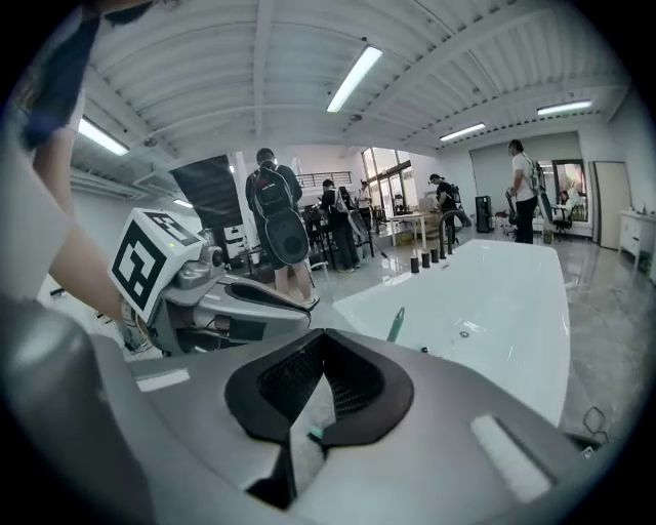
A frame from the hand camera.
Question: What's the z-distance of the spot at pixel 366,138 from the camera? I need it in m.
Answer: About 3.04 m.

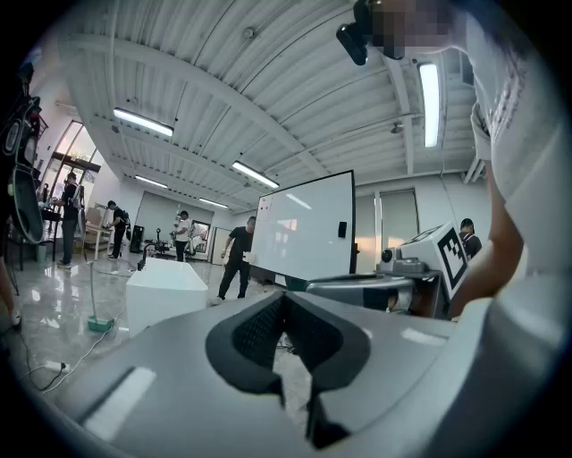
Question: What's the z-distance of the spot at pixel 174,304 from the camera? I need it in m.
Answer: About 0.87 m.

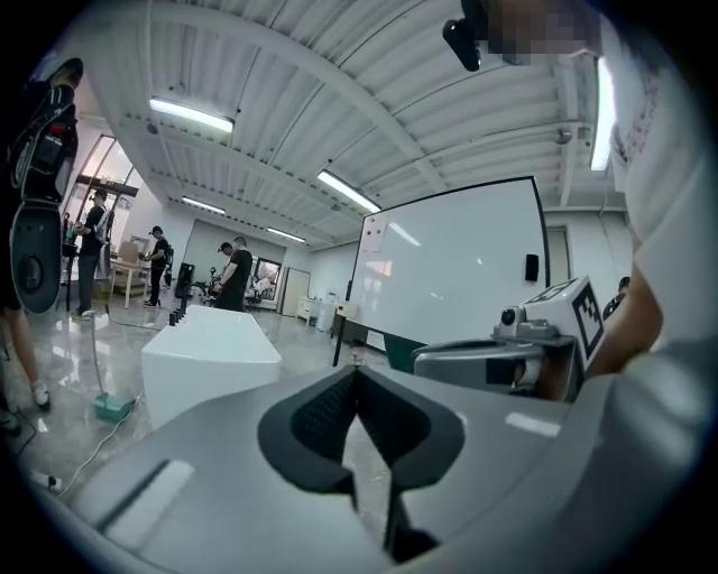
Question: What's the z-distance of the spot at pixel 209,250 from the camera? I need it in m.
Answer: About 4.15 m.

